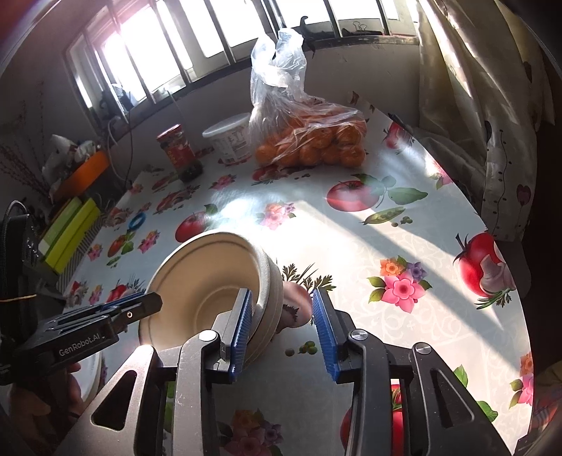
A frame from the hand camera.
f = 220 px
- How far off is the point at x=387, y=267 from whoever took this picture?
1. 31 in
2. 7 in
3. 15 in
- 2
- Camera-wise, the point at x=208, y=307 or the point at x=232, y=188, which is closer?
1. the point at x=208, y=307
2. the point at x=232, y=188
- 1
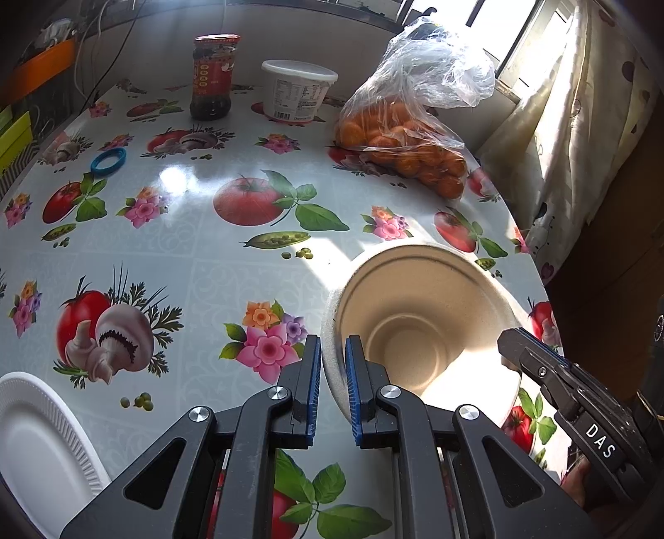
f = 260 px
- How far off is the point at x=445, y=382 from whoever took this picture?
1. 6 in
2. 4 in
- 1
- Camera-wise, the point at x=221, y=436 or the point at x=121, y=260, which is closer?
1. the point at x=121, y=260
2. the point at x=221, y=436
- 2
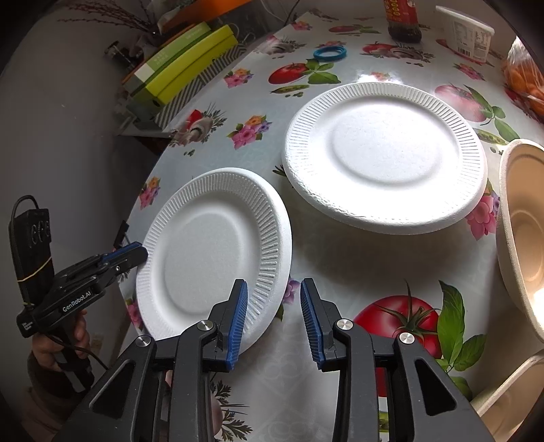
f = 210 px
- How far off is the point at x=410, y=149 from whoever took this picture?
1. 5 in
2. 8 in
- 1
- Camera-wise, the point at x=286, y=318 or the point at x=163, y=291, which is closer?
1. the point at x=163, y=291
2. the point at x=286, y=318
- 2
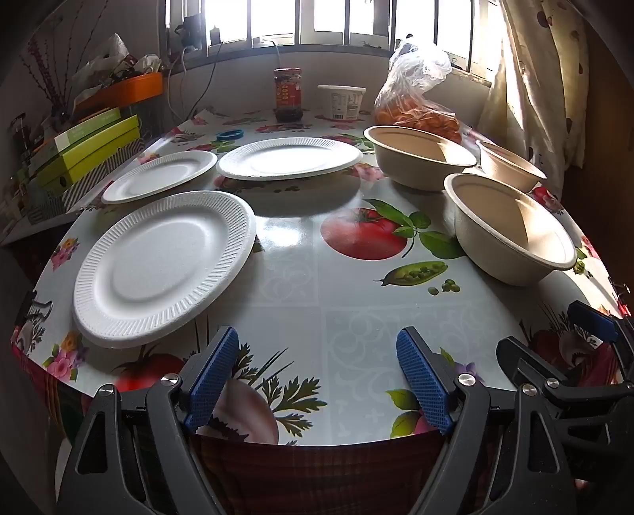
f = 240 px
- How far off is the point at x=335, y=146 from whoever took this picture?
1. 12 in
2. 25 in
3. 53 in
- 1
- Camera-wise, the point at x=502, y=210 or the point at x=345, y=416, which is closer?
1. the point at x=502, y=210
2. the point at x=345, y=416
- 2
